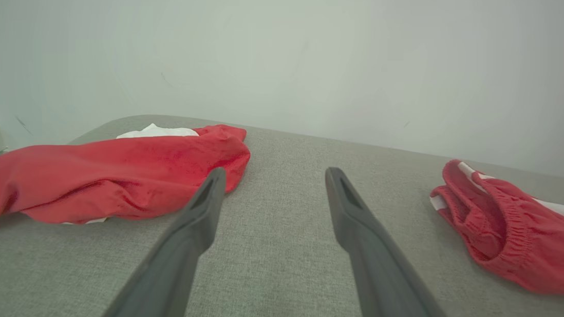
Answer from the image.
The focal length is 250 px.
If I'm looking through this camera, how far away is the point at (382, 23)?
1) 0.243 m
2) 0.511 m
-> 2
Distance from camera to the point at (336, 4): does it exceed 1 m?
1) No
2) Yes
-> 1
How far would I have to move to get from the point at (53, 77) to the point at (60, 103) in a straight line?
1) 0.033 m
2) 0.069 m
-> 2
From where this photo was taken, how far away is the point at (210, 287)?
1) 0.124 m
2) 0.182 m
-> 2
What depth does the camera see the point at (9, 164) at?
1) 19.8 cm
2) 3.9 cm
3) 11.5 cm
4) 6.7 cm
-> 1
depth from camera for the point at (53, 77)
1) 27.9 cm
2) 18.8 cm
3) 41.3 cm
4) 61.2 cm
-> 4
